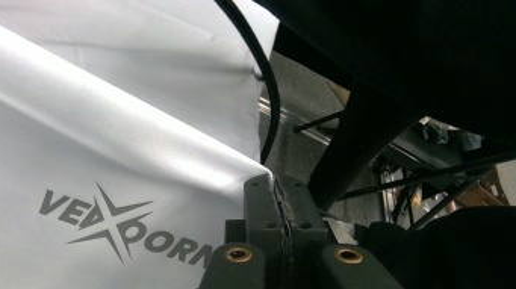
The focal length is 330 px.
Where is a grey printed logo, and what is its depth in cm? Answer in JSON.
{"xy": [112, 223], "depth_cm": 17.1}
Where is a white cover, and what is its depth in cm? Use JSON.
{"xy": [35, 130], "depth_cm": 16.9}
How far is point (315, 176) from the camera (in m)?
0.53
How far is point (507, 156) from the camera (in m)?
0.81
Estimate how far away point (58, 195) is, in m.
0.17
